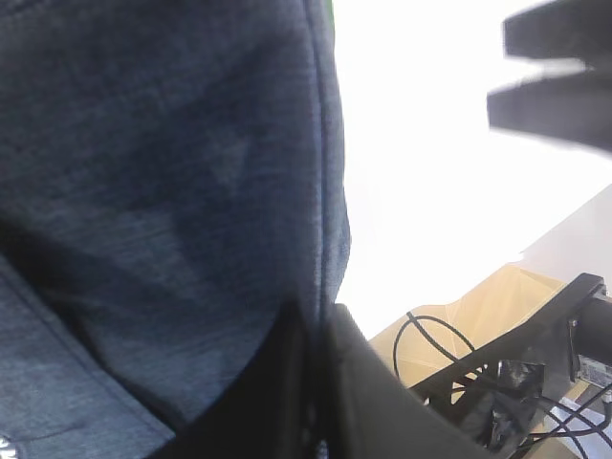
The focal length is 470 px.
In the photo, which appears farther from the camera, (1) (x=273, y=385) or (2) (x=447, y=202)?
(2) (x=447, y=202)

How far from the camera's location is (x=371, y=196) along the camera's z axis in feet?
1.311

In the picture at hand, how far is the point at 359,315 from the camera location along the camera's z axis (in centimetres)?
41.7

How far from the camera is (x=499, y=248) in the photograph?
0.517 metres

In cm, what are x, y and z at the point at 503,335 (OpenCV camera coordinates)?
(22.9, 14.1, 55.0)

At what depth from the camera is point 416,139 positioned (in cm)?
41.7

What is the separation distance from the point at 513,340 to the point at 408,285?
0.584ft

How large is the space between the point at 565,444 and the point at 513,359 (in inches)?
7.65

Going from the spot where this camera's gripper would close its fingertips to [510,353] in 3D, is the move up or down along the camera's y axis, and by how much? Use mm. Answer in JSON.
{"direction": "down", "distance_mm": 124}

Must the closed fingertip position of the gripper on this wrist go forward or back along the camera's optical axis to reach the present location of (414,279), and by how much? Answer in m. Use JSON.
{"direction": "forward", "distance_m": 0.330}

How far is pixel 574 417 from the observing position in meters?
0.591

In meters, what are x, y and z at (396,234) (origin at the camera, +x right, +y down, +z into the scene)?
(0.082, 0.019, 0.426)

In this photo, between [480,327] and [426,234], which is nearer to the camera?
[426,234]

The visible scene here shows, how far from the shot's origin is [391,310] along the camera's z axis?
440 millimetres

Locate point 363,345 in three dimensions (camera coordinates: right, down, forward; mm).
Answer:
(12, 26, 94)

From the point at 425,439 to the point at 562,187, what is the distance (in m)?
0.588

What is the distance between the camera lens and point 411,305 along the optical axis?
454mm

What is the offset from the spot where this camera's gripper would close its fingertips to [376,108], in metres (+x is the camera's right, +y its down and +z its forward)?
(0.055, -0.117, 0.261)

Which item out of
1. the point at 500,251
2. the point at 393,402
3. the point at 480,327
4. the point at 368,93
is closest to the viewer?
the point at 393,402

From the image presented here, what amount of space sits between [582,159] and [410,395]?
2.002ft

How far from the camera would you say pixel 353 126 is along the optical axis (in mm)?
370

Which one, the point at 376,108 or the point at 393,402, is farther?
the point at 376,108

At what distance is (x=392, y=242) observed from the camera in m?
0.425

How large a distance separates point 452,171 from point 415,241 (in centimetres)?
7.8

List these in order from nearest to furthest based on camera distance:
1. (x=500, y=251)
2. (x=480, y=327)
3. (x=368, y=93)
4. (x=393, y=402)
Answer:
(x=393, y=402) → (x=368, y=93) → (x=500, y=251) → (x=480, y=327)

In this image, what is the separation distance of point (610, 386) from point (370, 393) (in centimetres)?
58.8

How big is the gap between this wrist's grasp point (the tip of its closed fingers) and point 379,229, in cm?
29.9
